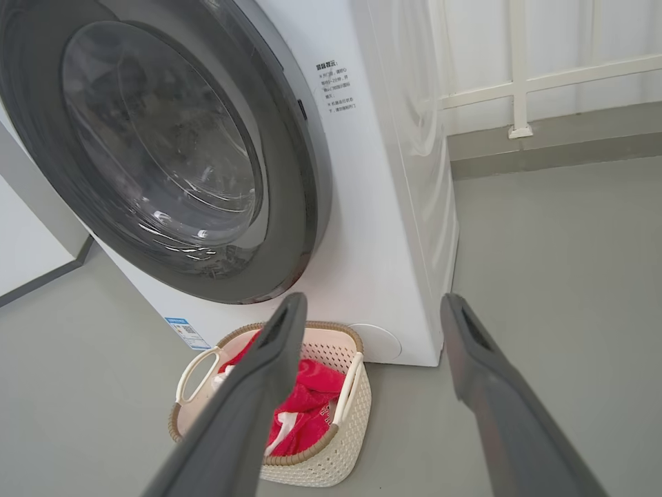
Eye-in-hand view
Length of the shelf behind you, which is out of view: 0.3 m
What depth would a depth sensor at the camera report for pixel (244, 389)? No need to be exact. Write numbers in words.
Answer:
Three inches
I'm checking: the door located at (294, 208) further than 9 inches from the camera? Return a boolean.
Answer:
True
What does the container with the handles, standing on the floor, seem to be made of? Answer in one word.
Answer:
Plastic
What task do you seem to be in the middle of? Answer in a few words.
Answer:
Doing the laundry
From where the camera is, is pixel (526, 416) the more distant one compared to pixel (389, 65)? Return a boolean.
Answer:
False
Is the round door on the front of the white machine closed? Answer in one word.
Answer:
Yes
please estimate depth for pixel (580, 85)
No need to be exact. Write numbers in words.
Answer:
Forty-five inches
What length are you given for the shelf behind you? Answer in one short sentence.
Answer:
The shelf is 0.3 m long.
